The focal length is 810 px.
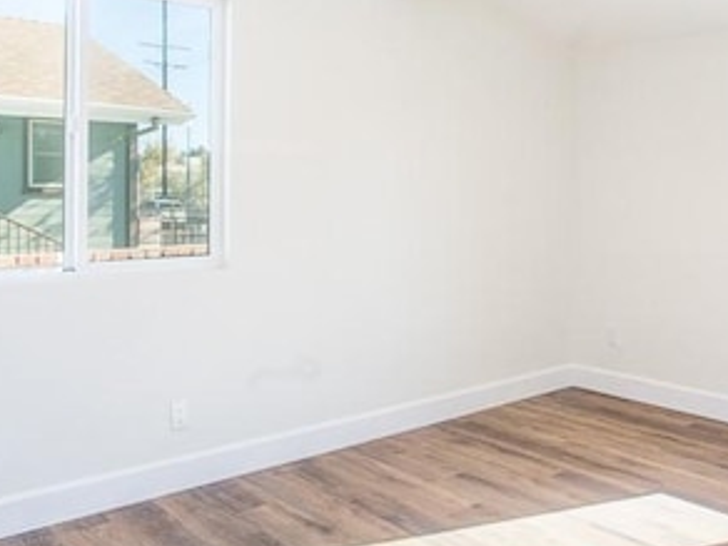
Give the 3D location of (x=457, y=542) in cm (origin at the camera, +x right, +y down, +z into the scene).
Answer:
(36, 99, 310)

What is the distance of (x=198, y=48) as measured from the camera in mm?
3700

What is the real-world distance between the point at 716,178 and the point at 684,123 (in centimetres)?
39

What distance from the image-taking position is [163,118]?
3644mm

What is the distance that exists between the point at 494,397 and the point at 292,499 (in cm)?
167

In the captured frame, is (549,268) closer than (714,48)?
No

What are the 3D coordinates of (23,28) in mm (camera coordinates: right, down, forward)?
(-1277, -946, 3302)

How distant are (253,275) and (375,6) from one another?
1.49 m

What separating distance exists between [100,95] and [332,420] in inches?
72.6

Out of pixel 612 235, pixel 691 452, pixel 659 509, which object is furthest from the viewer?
pixel 612 235

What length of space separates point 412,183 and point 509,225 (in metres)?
0.81

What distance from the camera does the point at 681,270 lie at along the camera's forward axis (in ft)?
14.9

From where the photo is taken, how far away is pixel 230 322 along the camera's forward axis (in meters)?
3.81

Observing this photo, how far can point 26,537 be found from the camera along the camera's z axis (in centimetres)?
333

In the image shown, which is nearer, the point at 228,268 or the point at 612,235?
the point at 228,268

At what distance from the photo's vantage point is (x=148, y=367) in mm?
3620

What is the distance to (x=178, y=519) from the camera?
11.3 ft

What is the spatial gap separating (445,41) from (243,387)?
6.93ft

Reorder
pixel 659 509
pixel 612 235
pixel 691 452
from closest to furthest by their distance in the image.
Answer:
pixel 659 509 < pixel 691 452 < pixel 612 235

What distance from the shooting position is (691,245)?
4.48 m

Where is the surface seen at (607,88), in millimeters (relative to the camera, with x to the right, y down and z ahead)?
(1530, -1161, 4886)

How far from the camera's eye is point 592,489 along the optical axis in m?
3.53

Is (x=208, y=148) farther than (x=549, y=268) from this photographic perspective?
No
